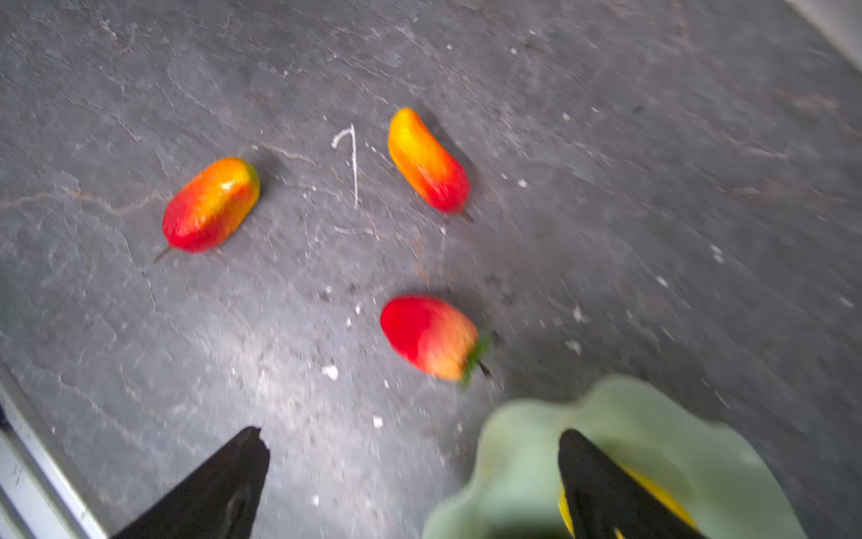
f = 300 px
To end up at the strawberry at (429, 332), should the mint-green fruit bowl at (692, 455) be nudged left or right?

Left

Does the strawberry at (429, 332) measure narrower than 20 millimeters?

No

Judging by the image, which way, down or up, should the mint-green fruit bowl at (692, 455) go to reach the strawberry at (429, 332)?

Up

